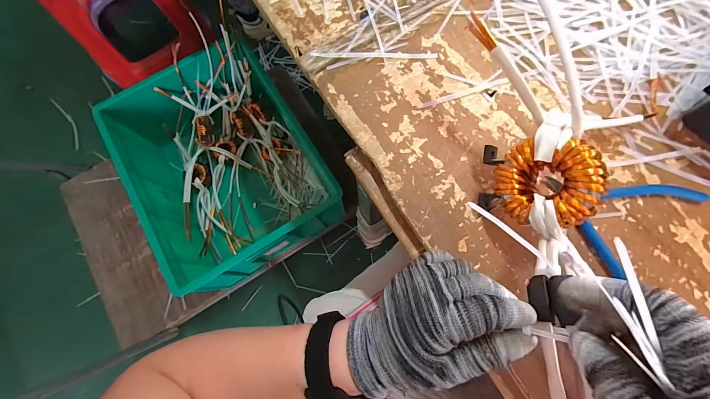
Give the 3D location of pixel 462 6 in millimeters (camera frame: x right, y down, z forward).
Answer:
(127, -228, 363)

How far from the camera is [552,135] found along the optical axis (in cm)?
24.2

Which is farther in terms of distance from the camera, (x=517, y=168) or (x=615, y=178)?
(x=615, y=178)

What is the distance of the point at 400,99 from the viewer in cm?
33.6

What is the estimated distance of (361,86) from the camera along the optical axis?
340mm

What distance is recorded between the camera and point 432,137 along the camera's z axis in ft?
1.065

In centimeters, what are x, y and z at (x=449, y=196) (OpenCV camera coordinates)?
(9.5, -0.3, 30.9)

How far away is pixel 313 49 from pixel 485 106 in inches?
7.85

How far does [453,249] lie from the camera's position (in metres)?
0.296

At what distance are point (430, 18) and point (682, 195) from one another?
0.316m

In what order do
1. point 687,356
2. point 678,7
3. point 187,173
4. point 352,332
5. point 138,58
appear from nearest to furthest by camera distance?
1. point 687,356
2. point 352,332
3. point 678,7
4. point 187,173
5. point 138,58

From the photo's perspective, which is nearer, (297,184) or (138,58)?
(297,184)

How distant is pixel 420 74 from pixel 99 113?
2.595 ft

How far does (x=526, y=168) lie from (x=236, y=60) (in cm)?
81.9

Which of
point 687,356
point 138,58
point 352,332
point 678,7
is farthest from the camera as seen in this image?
point 138,58

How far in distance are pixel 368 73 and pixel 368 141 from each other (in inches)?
3.18

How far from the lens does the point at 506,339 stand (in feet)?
0.667

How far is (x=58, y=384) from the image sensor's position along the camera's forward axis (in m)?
0.617

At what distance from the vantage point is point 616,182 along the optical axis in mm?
307

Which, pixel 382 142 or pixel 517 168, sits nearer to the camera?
pixel 517 168

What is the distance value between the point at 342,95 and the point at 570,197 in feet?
0.772

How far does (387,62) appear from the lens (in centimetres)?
34.6

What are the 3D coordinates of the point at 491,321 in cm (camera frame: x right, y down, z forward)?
(8.3, 7.4, 18.6)
